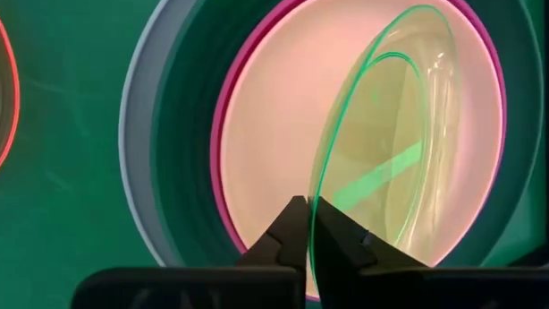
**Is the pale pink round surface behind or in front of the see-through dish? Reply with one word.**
Behind

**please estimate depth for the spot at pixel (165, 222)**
About 15.7 centimetres

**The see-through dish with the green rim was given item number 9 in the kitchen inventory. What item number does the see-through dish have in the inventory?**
Item number 9

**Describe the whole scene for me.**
A black gripper at the bottom of the view holds a see-through dish with a bright green rim, tilted on its edge. Behind it is a pale pink round dish with a magenta rim, sitting inside a larger round container with a grey rim and a dark green inside. The surface around them is green, and part of another round item with a red edge shows at the far left.

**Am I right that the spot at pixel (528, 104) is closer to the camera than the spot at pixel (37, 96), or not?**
No

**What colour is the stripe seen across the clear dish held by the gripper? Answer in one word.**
Green

